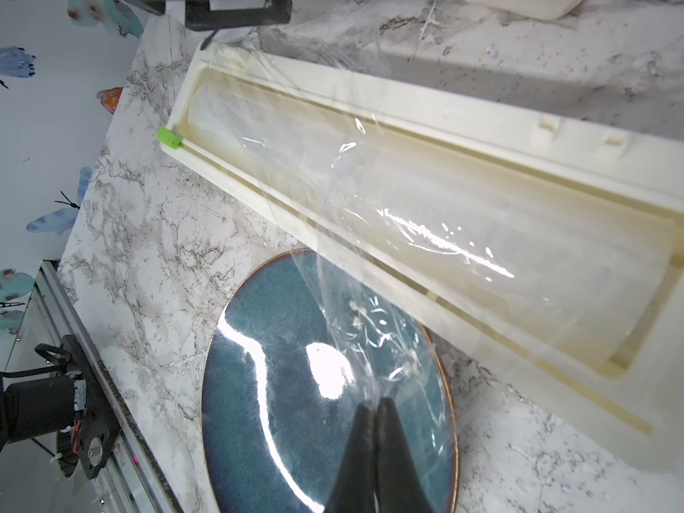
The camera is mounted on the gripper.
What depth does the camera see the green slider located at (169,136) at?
Looks like 232 millimetres.
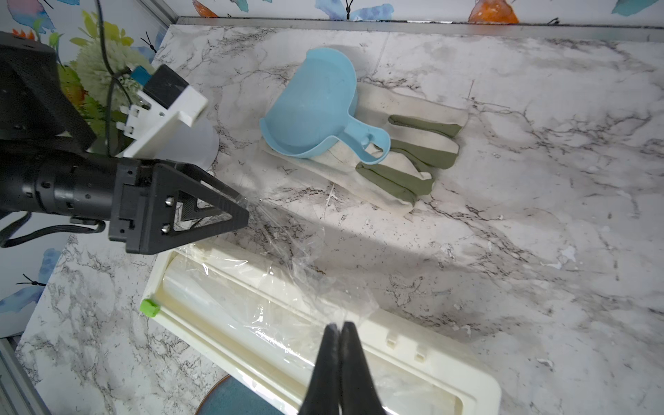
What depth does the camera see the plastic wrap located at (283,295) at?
Looks like 211 millimetres.
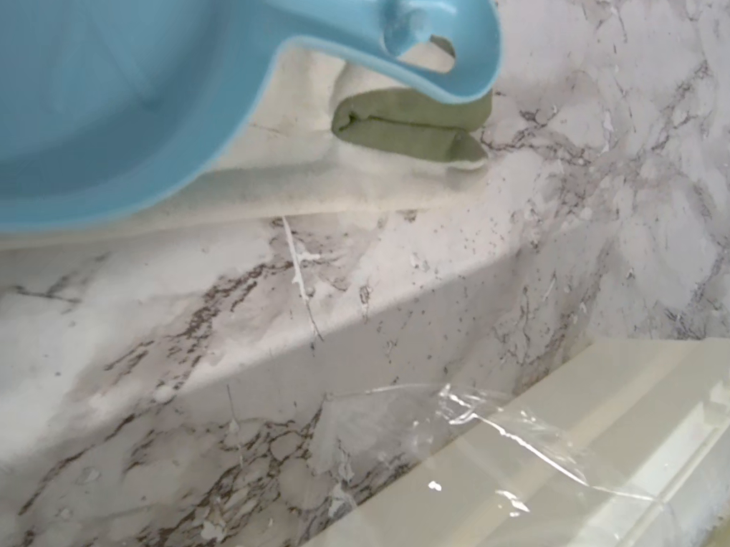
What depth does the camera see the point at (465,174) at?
Looks like 233 millimetres.
